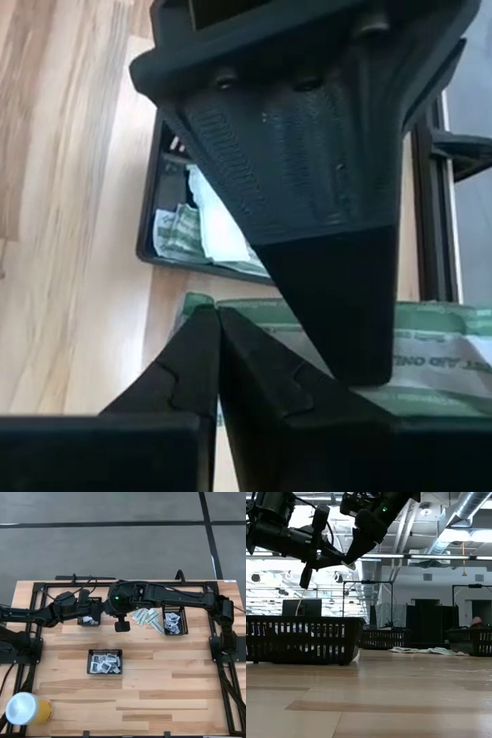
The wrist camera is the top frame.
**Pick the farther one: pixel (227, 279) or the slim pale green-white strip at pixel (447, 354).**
pixel (227, 279)

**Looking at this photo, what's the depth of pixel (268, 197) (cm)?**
approx. 10.1 centimetres

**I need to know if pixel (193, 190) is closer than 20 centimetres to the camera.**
no

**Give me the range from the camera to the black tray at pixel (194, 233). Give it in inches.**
approx. 11.9 inches

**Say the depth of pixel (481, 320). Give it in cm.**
approx. 12.4 centimetres

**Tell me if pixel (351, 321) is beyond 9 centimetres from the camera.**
yes

